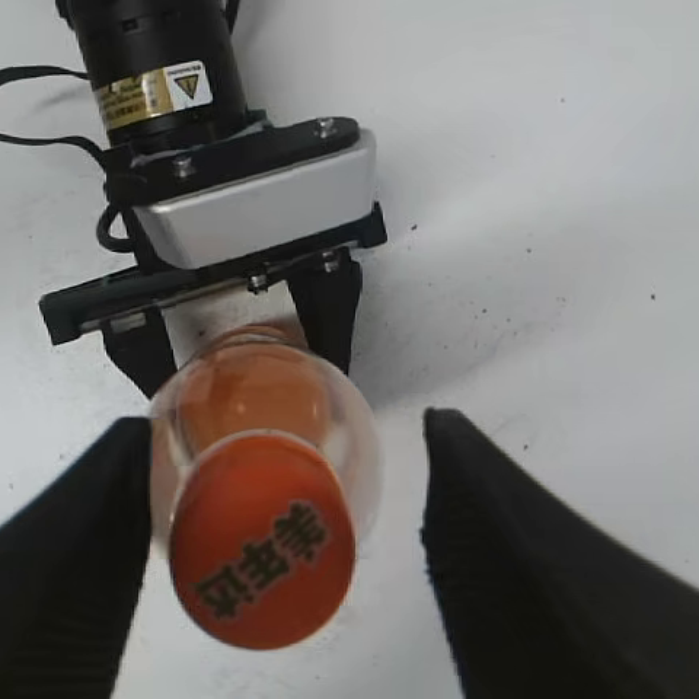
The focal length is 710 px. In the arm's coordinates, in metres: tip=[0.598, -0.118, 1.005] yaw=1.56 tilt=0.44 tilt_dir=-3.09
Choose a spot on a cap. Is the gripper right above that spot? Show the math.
Cap: pixel (261, 559)
Spot straight below the gripper: (289, 472)
Error right in the picture ≈ -0.004 m
Error up in the picture ≈ -0.009 m
Picture right, in the arm's axes = (cos(yaw), sin(yaw)) = (cos(1.56), sin(1.56)) = (0.011, 1.000)
Picture up, in the arm's axes = (-sin(yaw), cos(yaw)) = (-1.000, 0.011)
Move = error right × picture right + error up × picture up = -0.004 × (0.011, 1.000) + (-0.009) × (-1.000, 0.011) = (0.009, -0.004) m
New position = tip + move = (0.598, -0.118) + (0.009, -0.004) = (0.607, -0.122) m
Distance to move = √(0.009² + (-0.004)²) = 0.010 m
Lined up (within 0.02 m)? 0.010 < 0.02, so yes
